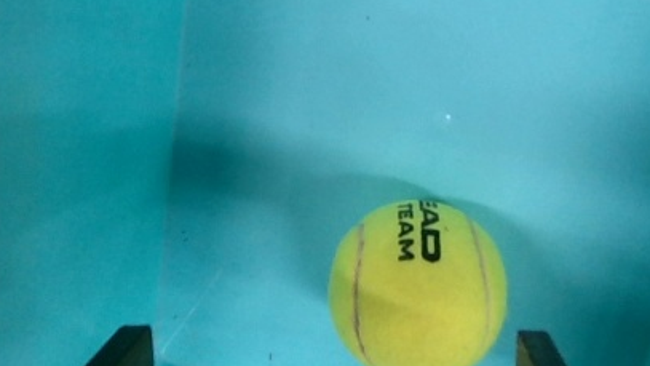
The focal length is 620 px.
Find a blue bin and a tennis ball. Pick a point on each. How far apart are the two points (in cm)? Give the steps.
Blue bin: at (74, 53), depth ≈ 18.1 cm
Tennis ball: at (417, 293), depth ≈ 19.9 cm
Offset across the image ≈ 12.7 cm
Depth offset = 19.9 - 18.1 = 1.8 cm
Distance = sqrt(offset across the image^2 + depth offset^2) = sqrt(12.7^2 + 1.8^2) = 12.8 cm
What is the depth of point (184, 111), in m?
0.250
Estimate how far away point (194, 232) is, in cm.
26.7
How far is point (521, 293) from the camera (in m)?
0.258
